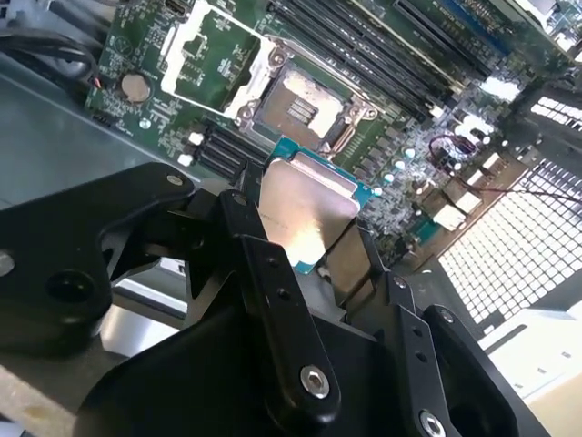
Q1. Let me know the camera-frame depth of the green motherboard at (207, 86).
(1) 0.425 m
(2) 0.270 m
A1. 2

